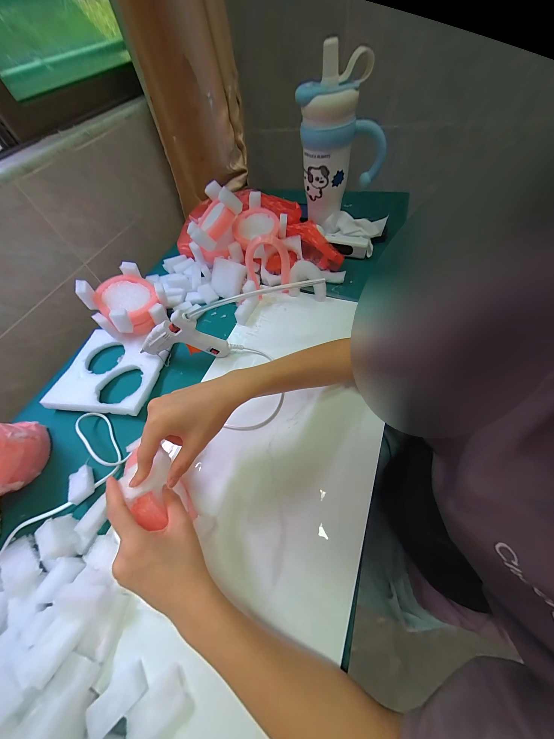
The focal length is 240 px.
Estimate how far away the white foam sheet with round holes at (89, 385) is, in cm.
44.6
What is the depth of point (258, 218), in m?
0.499
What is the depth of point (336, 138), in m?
0.450
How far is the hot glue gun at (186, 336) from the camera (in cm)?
40.4
